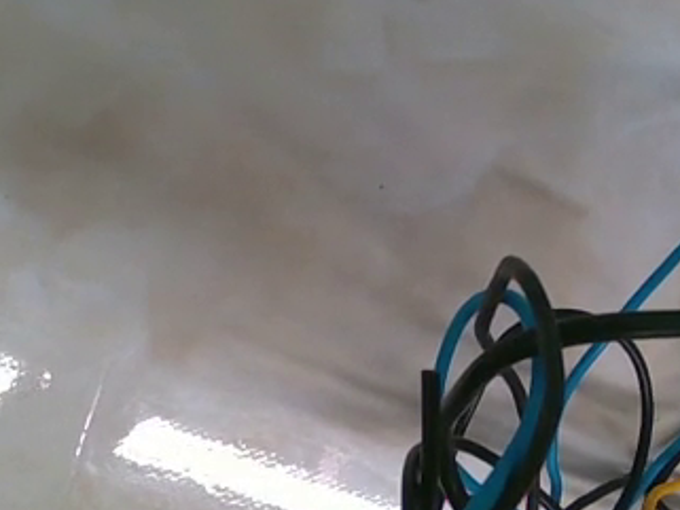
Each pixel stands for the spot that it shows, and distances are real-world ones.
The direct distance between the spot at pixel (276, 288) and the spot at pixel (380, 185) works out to 2.6 cm.
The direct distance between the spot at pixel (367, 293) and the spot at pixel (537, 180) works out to 3.6 cm.
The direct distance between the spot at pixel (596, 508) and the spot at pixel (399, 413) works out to 4.5 cm.
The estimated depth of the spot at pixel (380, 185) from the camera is 14.5 cm.
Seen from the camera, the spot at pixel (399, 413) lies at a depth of 15.4 cm.
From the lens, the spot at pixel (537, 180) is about 14.6 cm away.
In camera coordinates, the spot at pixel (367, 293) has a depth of 14.9 cm.
